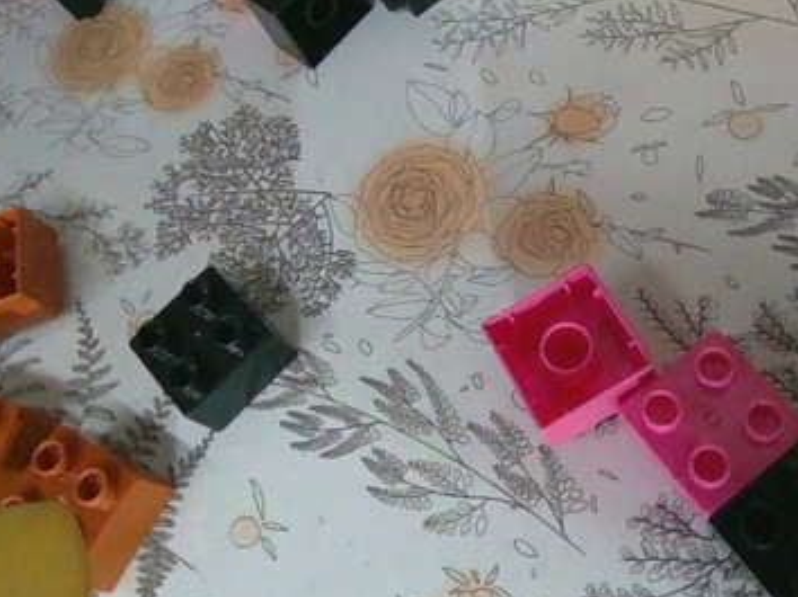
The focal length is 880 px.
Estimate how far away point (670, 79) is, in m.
0.267
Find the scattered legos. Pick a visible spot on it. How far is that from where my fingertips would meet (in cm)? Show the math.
Where the fingertips would meet: pixel (495, 544), depth ≈ 9.3 cm
Scattered legos: pixel (217, 341), depth ≈ 23.5 cm
Ahead = object depth - fingertip depth = 23.5 - 9.3 = 14.2 cm
Right of the fingertips ≈ -7.2 cm
Down from the fingertips ≈ 0.0 cm
Total distance = √(ahead² + right² + down²) = √(14.2² + (-7.2)² + 0.0²) = 15.9 cm
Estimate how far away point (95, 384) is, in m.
0.263
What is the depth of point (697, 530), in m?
0.211
